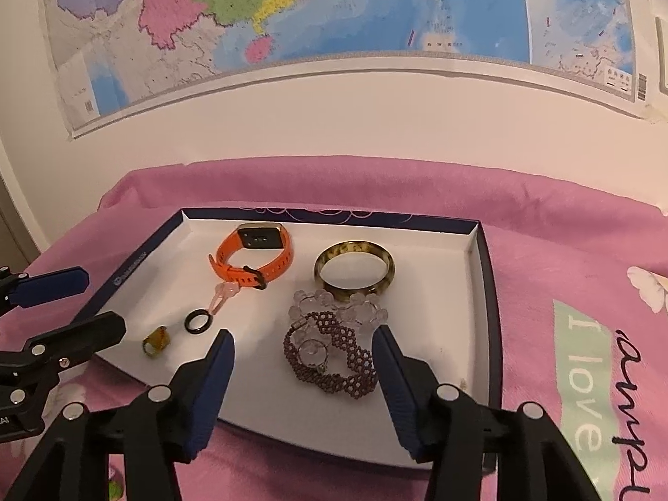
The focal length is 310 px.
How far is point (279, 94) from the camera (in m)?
0.308
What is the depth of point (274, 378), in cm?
17.9
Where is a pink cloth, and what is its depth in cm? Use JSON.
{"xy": [309, 496], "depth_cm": 11.9}
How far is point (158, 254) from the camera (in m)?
0.293
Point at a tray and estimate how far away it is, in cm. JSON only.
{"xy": [439, 300], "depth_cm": 20.1}
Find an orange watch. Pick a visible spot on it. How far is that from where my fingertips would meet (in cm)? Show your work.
Where the fingertips would meet: at (304, 343), depth ≈ 12.9 cm
Orange watch: at (251, 235), depth ≈ 27.4 cm
Ahead = object depth - fingertip depth = 27.4 - 12.9 = 14.5 cm
Right of the fingertips ≈ -4.7 cm
Down from the fingertips ≈ -5.8 cm
Distance = √(ahead² + right² + down²) = √(14.5² + (-4.7)² + (-5.8)²) = 16.3 cm
